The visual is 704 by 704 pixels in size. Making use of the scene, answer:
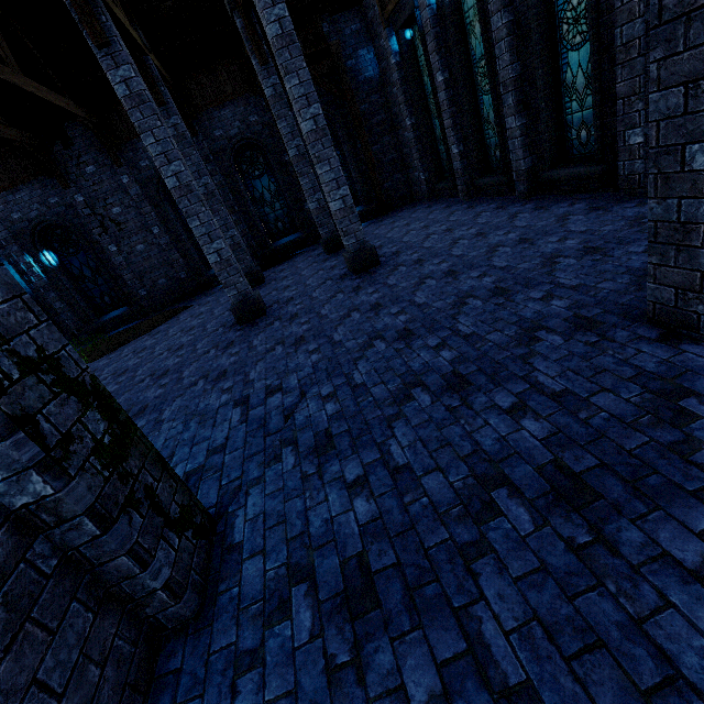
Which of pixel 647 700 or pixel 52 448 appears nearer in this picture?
pixel 647 700

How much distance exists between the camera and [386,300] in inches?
251

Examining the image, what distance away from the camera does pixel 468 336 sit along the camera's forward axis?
4332mm

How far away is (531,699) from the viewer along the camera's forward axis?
1.55 m

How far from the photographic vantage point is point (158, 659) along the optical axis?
7.52ft

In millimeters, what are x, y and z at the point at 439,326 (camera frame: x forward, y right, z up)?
(4820, 1198, 354)

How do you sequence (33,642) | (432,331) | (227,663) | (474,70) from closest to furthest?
(33,642)
(227,663)
(432,331)
(474,70)

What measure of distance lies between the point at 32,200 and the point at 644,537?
1847 centimetres

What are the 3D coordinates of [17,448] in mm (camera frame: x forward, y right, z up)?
(1725, -1641, -472)

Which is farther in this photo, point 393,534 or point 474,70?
point 474,70

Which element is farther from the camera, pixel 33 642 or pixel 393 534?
pixel 393 534

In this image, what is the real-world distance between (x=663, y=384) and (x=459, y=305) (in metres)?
2.75

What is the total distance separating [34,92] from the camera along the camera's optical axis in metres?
8.94

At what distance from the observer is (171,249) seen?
47.3 ft

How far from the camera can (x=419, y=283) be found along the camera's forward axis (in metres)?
6.55

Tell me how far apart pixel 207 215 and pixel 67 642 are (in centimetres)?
744

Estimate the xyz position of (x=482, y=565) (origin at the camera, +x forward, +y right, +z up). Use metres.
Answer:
(2.07, 0.77, -1.26)

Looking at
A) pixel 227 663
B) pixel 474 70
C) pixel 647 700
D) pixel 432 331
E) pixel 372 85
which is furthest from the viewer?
pixel 372 85

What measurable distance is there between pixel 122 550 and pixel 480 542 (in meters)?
2.15

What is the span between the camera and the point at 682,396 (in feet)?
8.37

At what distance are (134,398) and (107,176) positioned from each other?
11.0m

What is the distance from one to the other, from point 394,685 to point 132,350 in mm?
11248

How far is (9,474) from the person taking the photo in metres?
1.76
